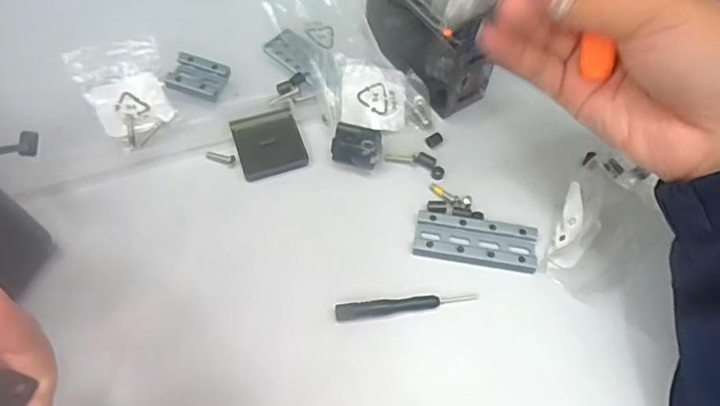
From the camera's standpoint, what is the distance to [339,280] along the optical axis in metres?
0.290

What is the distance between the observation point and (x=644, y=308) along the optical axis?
0.925 feet

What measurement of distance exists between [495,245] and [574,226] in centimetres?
4.1

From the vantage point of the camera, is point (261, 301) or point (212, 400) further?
point (261, 301)

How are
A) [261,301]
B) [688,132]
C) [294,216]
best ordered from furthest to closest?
[294,216], [261,301], [688,132]

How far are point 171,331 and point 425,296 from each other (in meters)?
0.126

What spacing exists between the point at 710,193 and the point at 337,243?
17.3 cm

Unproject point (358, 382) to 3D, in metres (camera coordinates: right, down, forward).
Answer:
(-0.001, 0.085, 0.265)

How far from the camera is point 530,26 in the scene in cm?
22.6

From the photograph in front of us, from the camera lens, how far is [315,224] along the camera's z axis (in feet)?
1.012

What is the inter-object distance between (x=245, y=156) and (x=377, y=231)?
8.9cm

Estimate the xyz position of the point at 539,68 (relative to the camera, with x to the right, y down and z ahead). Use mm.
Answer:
(79, -59, 245)

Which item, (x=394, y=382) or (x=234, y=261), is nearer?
(x=394, y=382)

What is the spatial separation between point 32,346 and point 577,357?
23.2 cm

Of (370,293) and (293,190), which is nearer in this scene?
(370,293)

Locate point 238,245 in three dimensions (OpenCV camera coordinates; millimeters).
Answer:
(-65, 23, 300)

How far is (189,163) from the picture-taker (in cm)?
32.1

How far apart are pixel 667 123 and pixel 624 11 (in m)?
0.048

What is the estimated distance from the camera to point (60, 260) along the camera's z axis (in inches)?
11.48

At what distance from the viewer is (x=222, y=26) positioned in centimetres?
35.7

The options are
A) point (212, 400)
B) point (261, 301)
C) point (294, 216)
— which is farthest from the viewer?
point (294, 216)

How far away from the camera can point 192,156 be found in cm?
32.3

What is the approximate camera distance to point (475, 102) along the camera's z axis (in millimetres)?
349
